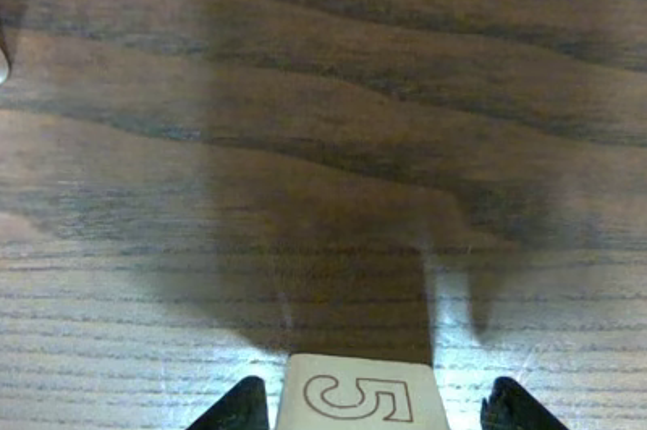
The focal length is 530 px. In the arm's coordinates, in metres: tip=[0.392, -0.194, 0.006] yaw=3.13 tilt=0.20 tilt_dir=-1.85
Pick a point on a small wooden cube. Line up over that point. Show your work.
Small wooden cube: at (367, 404)
Going straight down, the gripper lands at: (367, 407)
Gap right in the picture ≈ 0.001 m
Gap up in the picture ≈ 0.001 m
Picture right, in the arm's axes = (cos(yaw), sin(yaw)) = (cos(3.13), sin(3.13)) = (-1.000, 0.012)
Picture up, in the arm's axes = (-sin(yaw), cos(yaw)) = (-0.012, -1.000)
Move = gap right * picture right + gap up * picture up = 0.001 * (-1.000, 0.012) + 0.001 * (-0.012, -1.000) = (-0.001, -0.001) m
Goal = tip + move = (0.392, -0.194) + (-0.001, -0.001) = (0.391, -0.195) m
Length of the move = sqrt((-0.001)^2 + (-0.001)^2) = 0.001 m
Lined up before moving (within 0.02 m)? 0.001 < 0.02, so yes
